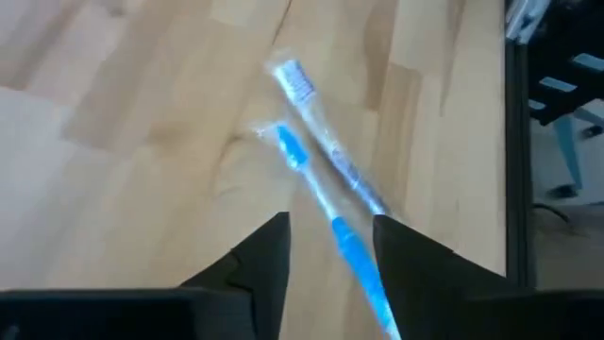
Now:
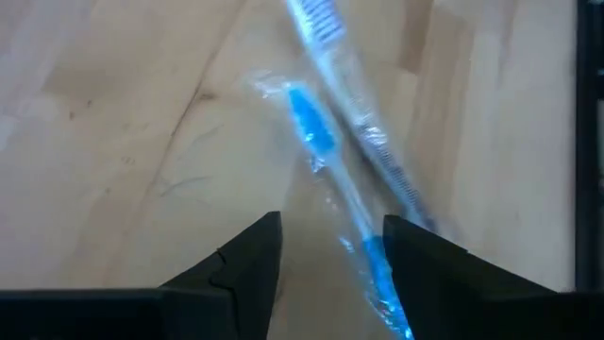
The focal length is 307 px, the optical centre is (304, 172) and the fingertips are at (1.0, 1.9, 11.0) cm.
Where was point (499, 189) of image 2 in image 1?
[442, 188]
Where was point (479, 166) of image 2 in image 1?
[427, 173]
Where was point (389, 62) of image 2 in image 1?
[356, 105]
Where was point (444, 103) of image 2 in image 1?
[398, 129]
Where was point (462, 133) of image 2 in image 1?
[413, 150]
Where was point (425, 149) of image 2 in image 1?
[384, 165]
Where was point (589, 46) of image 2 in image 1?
[516, 79]
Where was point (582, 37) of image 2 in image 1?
[510, 73]
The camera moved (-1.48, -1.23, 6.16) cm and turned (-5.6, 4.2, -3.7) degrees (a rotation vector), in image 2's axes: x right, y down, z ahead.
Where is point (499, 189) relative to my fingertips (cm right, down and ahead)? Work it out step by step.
Same point in image 1: (442, 188)
Lens distortion: small
Without the rotation = (442, 188) rotated by (5.6, -4.2, 3.7) degrees = (415, 166)
Disparity in x = 415 - 499 = -84 px
Pixels from centre = 415 - 304 = 111 px
Depth = (focal length * move right - pixels from centre * move ahead) / disparity = (307 * (-1.48) - 111 * 6.16) / (-84) = (-454.36 - 683.76) / (-84) = -1138.12 / (-84) = 13.5 cm
Right of the camera = (x - centre x) * depth / focal length = (499 - 304) * 13.5 / 307 = 8.6 cm
Down from the camera = (y - centre y) * depth / focal length = (189 - 172) * 13.5 / 307 = 0.7 cm
From the fingertips = (right, down, depth) - fingertips = (8.6, 0.7, 13.5) - (1.0, 1.9, 11.0) = (7.6, -1.2, 2.5) cm
Between the fingers? no
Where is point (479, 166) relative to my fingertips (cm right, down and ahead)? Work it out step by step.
Same point in image 1: (427, 173)
Lens distortion: small
Without the rotation = (427, 173) rotated by (5.6, -4.2, 3.7) degrees = (403, 150)
Disparity in x = 403 - 479 = -76 px
Pixels from centre = 403 - 304 = 99 px
Depth = (focal length * move right - pixels from centre * move ahead) / disparity = (307 * (-1.48) - 99 * 6.16) / (-76) = (-454.36 - 609.84) / (-76) = -1064.2 / (-76) = 14.0 cm
Right of the camera = (x - centre x) * depth / focal length = (479 - 304) * 14.0 / 307 = 8.0 cm
Down from the camera = (y - centre y) * depth / focal length = (166 - 172) * 14.0 / 307 = -0.3 cm
From the fingertips = (right, down, depth) - fingertips = (8.0, -0.3, 14.0) - (1.0, 1.9, 11.0) = (7.0, -2.2, 3.0) cm
Between the fingers? no
